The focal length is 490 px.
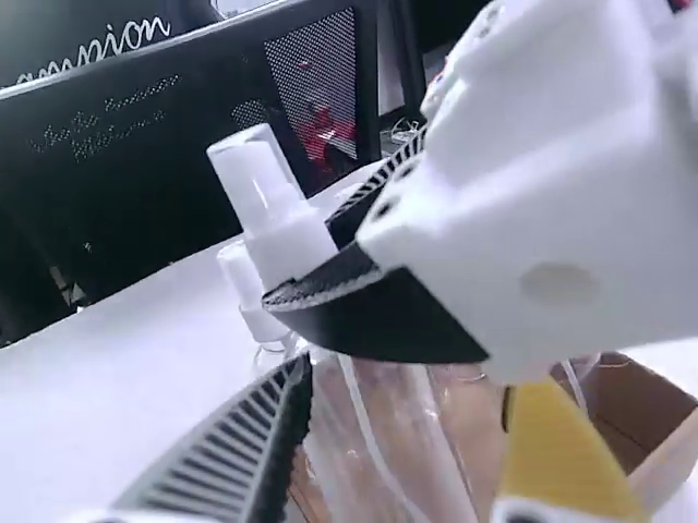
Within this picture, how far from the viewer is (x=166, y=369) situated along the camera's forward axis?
0.386 m

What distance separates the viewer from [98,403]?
380 millimetres

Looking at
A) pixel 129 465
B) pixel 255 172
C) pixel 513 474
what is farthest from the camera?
pixel 129 465

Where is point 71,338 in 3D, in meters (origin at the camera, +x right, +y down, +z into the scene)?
(-0.261, 0.071, 0.462)

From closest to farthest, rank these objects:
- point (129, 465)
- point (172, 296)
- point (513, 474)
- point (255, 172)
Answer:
point (513, 474)
point (255, 172)
point (129, 465)
point (172, 296)

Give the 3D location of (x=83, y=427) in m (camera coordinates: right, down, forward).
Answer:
(-0.197, 0.122, 0.364)

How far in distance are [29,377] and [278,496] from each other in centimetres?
44.3

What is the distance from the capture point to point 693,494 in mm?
221

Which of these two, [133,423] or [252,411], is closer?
[252,411]

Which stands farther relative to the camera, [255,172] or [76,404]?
[76,404]

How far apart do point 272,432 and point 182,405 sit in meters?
0.283

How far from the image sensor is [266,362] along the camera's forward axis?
1.172 ft

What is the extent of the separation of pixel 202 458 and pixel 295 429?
0.071 feet

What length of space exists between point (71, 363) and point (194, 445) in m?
0.407

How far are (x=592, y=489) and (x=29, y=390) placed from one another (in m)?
0.467

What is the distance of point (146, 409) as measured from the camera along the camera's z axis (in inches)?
14.14

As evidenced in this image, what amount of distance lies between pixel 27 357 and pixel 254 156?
43.5 centimetres

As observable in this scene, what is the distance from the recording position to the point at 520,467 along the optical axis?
8.8 cm

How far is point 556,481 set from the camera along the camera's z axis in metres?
0.084

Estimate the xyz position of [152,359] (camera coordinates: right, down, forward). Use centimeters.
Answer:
(-16.2, 7.8, 40.2)

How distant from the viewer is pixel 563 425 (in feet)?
0.323

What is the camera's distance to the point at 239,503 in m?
0.081
